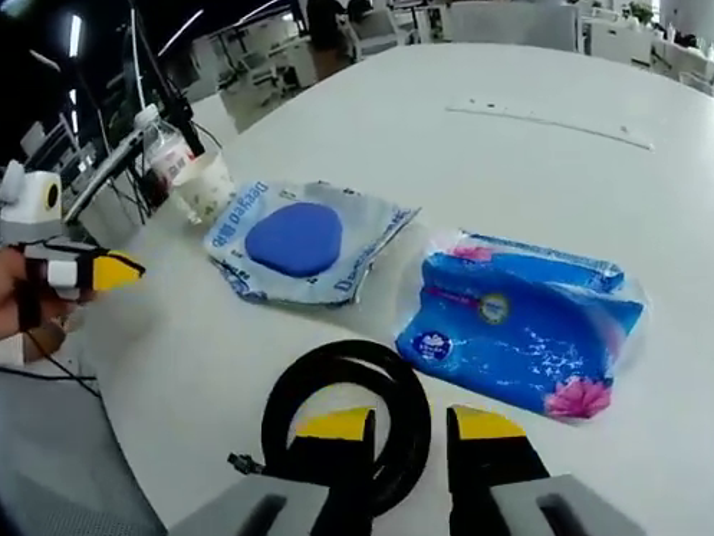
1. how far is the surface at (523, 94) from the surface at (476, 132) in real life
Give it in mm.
173
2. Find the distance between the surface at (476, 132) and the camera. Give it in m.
0.32
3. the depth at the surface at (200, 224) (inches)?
15
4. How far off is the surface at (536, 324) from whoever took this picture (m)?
0.15
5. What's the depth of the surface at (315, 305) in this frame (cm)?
22
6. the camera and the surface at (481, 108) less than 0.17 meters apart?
No.
